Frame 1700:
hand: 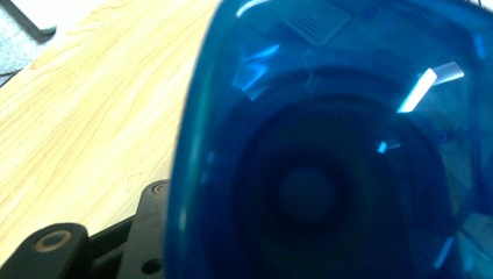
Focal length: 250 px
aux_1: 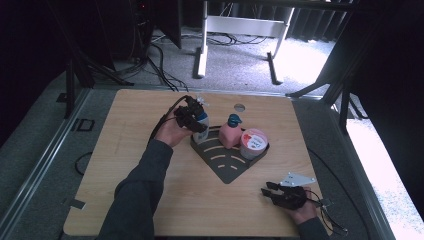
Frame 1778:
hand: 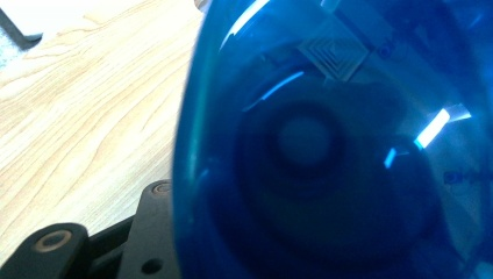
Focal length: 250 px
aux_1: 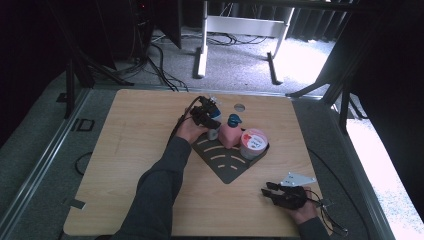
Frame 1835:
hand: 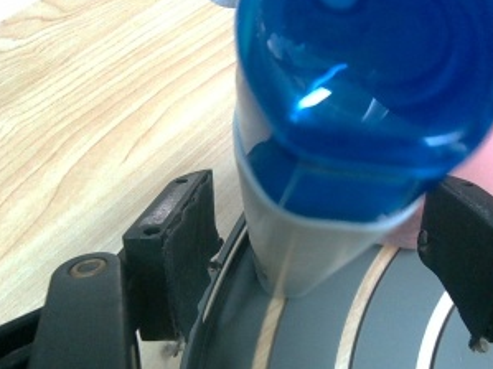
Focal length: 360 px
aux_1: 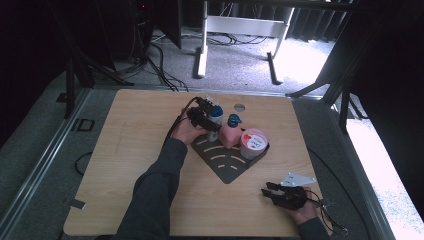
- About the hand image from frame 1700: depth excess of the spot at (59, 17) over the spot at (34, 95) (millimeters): 808
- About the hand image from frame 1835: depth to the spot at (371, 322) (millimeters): 179
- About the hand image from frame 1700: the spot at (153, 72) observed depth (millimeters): 272
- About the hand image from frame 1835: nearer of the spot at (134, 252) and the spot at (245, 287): spot at (134, 252)
